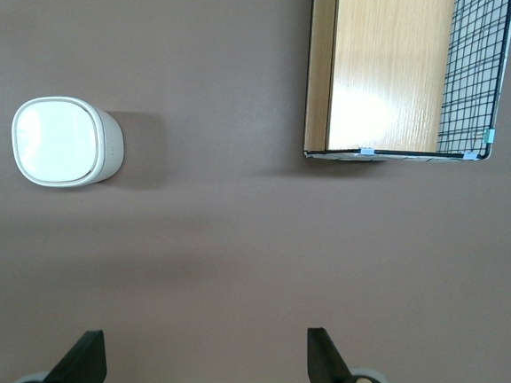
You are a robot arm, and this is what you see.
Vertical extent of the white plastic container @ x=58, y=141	0.137 m
